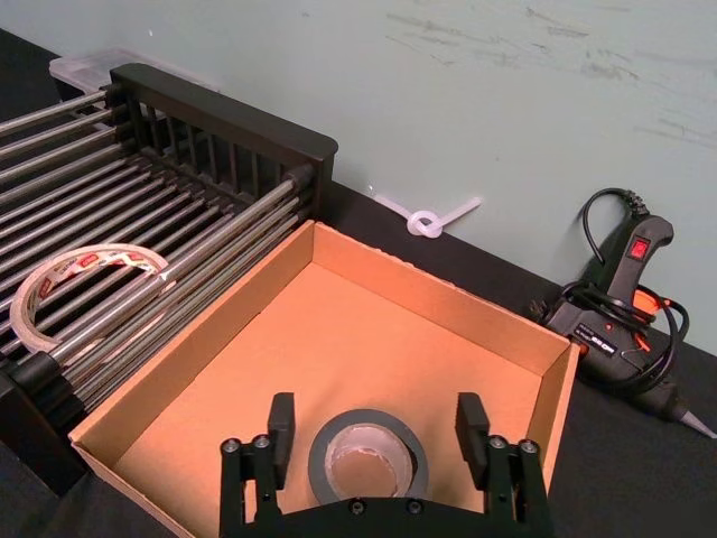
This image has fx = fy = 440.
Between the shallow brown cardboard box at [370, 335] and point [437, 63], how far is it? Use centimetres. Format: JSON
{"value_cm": 20.0}
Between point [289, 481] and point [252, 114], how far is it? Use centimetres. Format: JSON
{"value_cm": 25.3}
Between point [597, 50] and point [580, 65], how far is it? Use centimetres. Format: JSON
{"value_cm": 1.1}
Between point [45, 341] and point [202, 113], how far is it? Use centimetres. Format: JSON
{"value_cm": 18.9}
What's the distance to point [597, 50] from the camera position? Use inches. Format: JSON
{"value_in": 10.1}
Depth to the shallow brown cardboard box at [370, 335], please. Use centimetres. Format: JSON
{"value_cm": 30.3}
